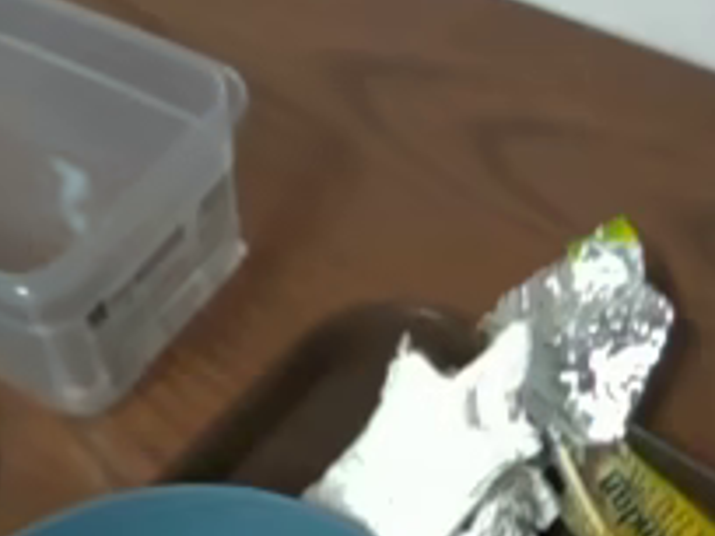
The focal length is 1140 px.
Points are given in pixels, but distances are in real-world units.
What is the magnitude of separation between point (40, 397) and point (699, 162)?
320 mm

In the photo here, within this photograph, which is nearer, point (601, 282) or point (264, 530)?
point (264, 530)

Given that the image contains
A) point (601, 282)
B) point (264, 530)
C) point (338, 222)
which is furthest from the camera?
point (338, 222)

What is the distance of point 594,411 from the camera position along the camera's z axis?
1.419 feet

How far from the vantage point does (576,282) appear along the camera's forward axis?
443 millimetres

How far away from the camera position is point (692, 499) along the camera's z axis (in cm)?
42.8

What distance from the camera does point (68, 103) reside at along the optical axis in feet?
1.70

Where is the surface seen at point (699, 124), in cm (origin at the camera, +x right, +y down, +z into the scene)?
(16.8, -7.1, 55.8)

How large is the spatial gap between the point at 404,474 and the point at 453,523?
0.03 meters

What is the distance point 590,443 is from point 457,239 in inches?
5.13

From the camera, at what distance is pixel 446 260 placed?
0.51m

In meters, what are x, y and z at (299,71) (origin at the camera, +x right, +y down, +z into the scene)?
(-0.031, -0.105, 0.605)

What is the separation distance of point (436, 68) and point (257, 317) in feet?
0.60

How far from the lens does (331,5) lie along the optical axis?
2.097 ft

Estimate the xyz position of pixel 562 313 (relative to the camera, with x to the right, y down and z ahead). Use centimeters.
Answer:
(7.9, 1.7, 44.3)

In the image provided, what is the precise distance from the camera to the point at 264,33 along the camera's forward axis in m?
0.63

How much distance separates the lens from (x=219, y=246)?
0.49 metres

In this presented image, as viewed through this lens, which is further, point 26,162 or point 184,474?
point 26,162

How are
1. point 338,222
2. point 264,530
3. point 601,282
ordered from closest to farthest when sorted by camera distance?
point 264,530
point 601,282
point 338,222

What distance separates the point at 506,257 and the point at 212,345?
136mm

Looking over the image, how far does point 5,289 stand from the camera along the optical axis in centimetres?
39.5

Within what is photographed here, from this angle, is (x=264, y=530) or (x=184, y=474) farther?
(x=184, y=474)

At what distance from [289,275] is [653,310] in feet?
0.54
